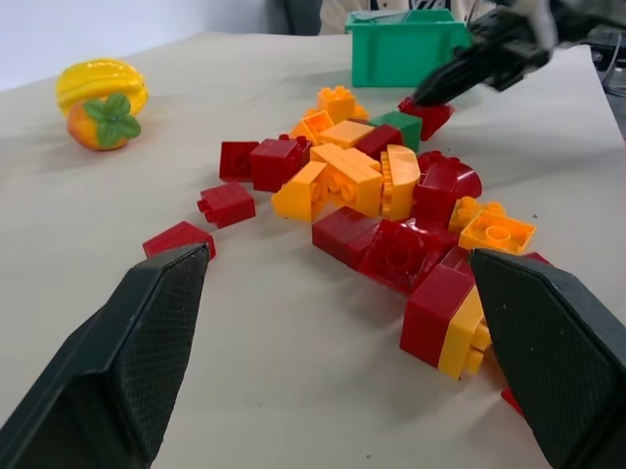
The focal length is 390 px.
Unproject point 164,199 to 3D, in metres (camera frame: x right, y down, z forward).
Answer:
(-0.110, -0.027, 0.286)

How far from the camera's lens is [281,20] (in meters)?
0.987

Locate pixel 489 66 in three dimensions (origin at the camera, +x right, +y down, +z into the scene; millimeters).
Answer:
(142, -137, 308)

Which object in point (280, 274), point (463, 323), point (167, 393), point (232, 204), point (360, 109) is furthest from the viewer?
point (360, 109)

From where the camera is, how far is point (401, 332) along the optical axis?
0.180 metres

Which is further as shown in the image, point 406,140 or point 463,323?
point 406,140

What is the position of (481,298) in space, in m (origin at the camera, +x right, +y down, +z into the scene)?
(0.042, 0.016, 0.097)

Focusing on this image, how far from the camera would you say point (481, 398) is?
15.2 centimetres

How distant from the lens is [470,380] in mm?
158

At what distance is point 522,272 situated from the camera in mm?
79

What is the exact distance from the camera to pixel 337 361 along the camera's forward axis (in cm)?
16.9

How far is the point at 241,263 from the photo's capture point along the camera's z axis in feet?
0.739

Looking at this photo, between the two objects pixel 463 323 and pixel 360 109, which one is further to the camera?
pixel 360 109

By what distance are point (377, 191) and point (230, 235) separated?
9.7 cm

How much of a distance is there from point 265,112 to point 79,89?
18.5 centimetres

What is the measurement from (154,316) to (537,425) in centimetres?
7.5

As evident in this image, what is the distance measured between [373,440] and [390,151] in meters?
0.185

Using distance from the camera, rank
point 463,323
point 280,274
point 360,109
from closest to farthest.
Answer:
point 463,323 < point 280,274 < point 360,109

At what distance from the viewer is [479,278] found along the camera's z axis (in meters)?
0.098

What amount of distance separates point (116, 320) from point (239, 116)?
38.8 centimetres

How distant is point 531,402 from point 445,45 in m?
0.470

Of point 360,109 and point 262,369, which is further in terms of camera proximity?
point 360,109

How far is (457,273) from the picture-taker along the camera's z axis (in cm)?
16.8
